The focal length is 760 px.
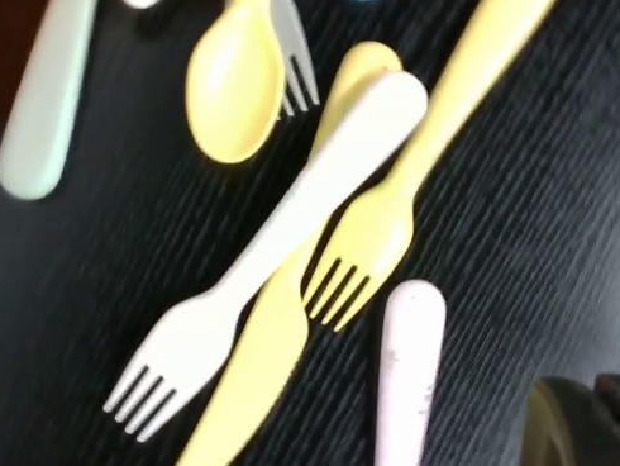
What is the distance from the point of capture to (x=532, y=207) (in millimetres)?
291

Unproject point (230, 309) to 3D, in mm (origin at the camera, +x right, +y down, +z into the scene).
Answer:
(-28, 27, 267)

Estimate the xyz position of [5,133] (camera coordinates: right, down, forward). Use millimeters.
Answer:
(-106, -35, 266)

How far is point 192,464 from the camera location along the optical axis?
269 millimetres

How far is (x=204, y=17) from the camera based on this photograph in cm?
28.0

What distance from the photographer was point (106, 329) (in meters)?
0.270

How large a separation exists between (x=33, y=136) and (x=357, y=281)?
12.5 centimetres

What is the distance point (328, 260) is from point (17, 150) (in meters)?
0.116

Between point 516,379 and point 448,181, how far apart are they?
77 millimetres

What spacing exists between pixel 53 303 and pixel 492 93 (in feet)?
0.583

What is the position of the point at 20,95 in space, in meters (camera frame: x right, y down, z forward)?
(-0.101, -0.048, 0.266)

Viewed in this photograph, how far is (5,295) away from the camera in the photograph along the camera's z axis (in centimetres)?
26.6

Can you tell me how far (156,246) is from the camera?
0.897 feet

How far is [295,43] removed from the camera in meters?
0.280

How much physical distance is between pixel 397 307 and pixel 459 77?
8.8 centimetres

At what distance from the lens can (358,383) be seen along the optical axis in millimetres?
279

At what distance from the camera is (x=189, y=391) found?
0.266 m

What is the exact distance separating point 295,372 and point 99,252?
8.3cm
